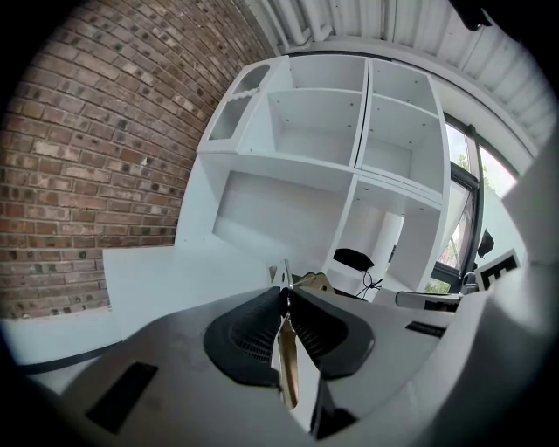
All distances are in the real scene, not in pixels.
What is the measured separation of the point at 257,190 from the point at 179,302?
2.194ft

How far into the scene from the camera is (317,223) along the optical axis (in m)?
0.65

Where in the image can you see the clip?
(284, 275)

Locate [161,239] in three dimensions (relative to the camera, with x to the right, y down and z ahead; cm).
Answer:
(-69.8, 9.7, 60.4)

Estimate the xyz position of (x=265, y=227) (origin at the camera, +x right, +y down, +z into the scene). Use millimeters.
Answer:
(-97, 26, 754)

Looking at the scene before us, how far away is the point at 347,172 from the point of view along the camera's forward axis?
0.32 meters

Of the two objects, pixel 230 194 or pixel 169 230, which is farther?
pixel 230 194

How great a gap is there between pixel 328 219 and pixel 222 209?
701 mm

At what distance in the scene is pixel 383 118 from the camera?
34.3 centimetres

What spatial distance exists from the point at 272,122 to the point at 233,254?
0.71 meters

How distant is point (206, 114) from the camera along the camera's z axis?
580 mm

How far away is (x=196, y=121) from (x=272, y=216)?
70.8 cm

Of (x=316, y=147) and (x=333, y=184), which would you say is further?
(x=316, y=147)

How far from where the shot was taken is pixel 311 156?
0.60 m

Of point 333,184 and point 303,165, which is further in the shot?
point 333,184

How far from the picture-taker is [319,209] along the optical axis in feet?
2.13

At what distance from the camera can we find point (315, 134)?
0.59 meters

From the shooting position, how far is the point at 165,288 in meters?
0.31
